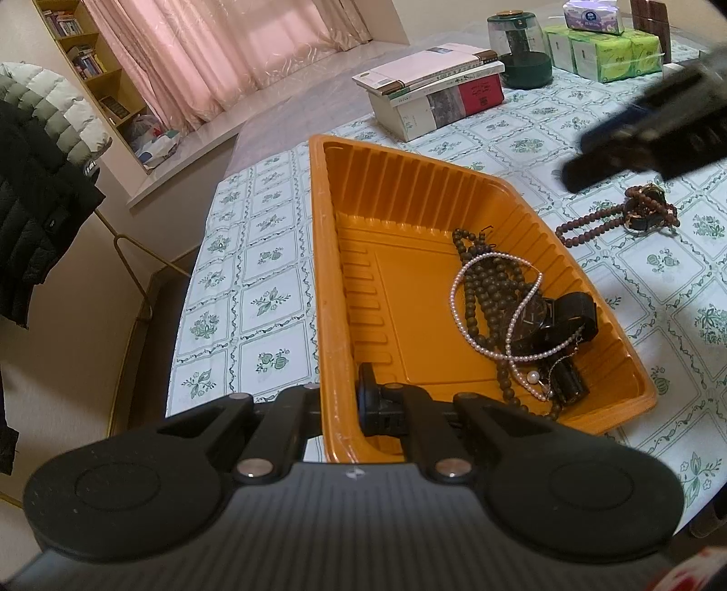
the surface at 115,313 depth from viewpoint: 120.9 cm
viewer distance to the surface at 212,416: 7.5 cm
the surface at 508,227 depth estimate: 30.1 cm
